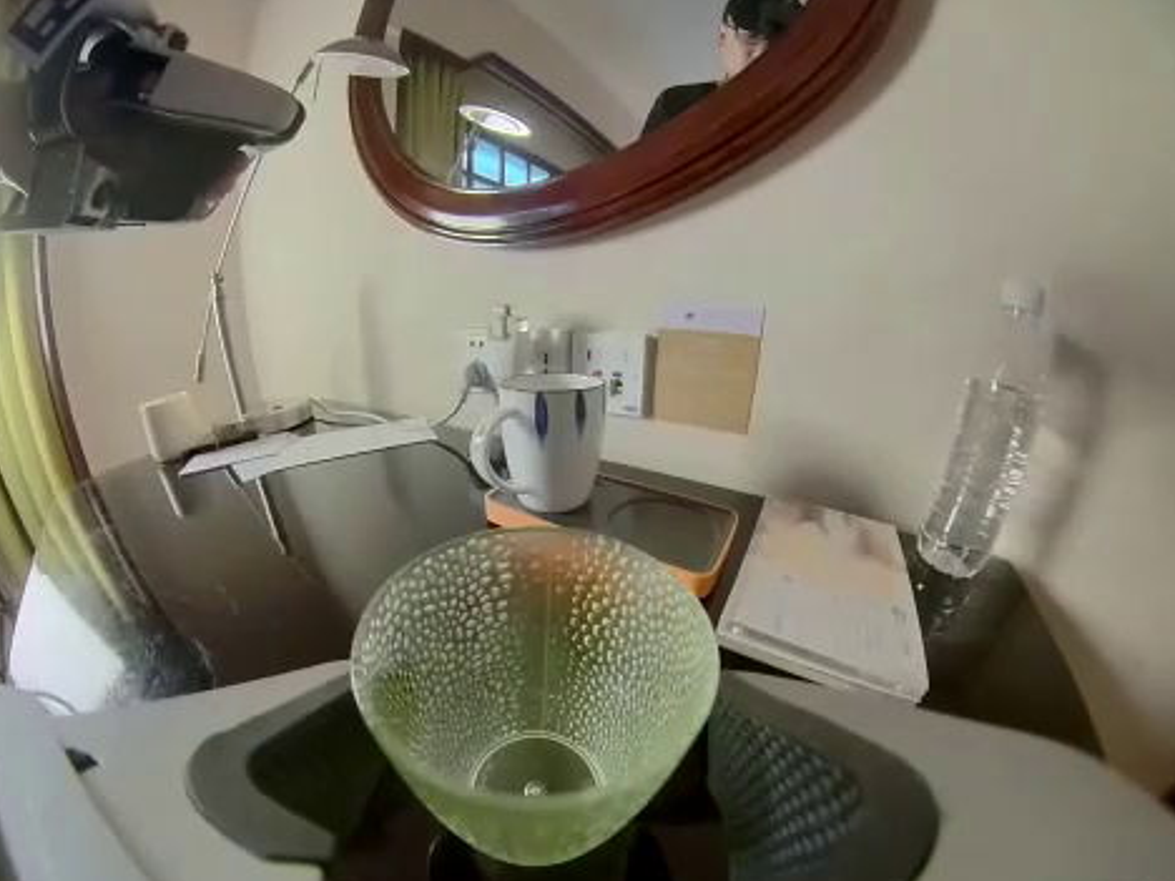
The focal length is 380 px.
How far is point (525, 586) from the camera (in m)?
0.10
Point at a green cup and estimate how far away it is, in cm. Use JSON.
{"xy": [551, 691], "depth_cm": 10.1}
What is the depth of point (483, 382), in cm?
49.3
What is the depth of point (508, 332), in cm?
39.5
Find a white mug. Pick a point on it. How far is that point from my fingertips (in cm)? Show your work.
Where the fingertips would meet: pixel (533, 660), depth ≈ 10.7 cm
White mug: pixel (551, 417), depth ≈ 24.2 cm
Forward = object depth - fingertip depth = 24.2 - 10.7 = 13.5 cm
Right of the fingertips ≈ 0.3 cm
Down from the fingertips ≈ -9.5 cm
Straight-line distance = √(forward² + right² + down²) = √(13.5² + 0.3² + (-9.5)²) = 16.5 cm
